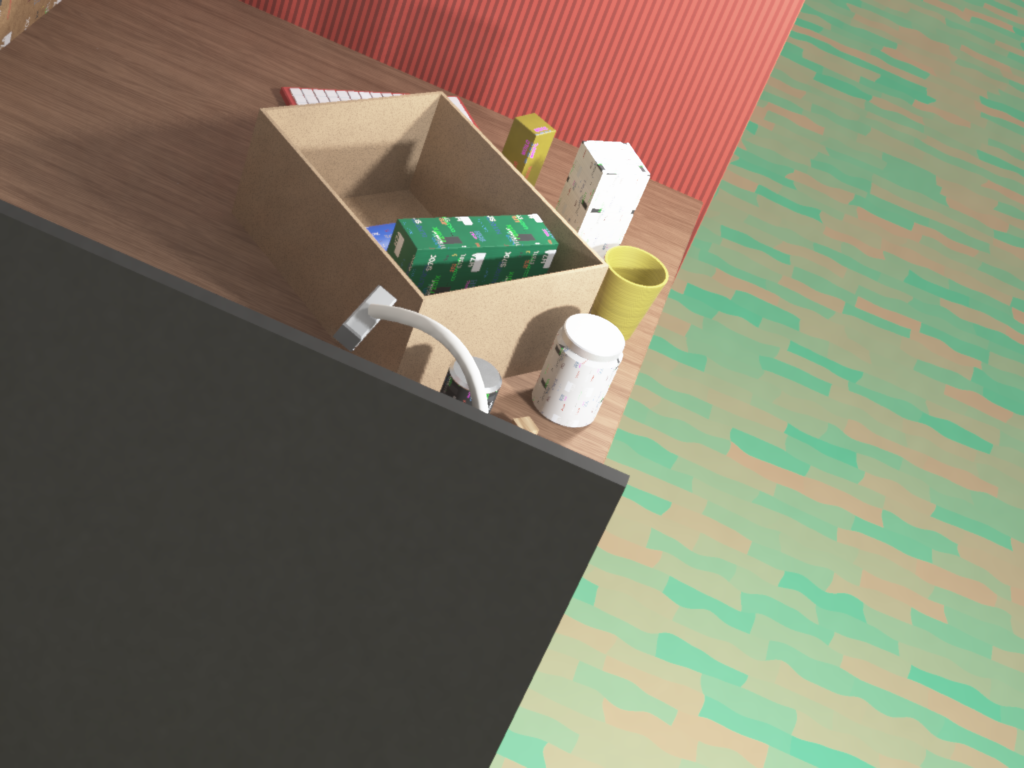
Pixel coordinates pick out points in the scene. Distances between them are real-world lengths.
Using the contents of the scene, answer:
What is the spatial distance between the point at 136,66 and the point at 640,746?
1.302 m

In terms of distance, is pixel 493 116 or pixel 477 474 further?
pixel 493 116

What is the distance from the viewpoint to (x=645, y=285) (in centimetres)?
255.8

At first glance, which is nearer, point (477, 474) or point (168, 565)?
point (477, 474)

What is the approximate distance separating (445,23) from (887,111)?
2.370 m

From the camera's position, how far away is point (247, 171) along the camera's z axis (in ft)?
8.026

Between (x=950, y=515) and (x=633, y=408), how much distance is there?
67.0 centimetres

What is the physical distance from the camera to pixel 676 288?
3952mm

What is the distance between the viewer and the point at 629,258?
255.1 cm

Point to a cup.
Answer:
[628,287]

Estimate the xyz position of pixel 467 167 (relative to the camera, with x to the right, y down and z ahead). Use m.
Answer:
(-0.062, -0.302, 2.557)

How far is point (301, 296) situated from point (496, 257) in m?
0.265

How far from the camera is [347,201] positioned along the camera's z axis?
2600 millimetres

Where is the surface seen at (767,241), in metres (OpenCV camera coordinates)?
(0.588, -0.328, 4.225)

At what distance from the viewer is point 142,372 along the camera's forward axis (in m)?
1.898

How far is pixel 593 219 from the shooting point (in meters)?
2.500

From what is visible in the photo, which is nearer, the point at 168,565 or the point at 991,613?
the point at 168,565

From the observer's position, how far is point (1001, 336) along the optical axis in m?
4.233
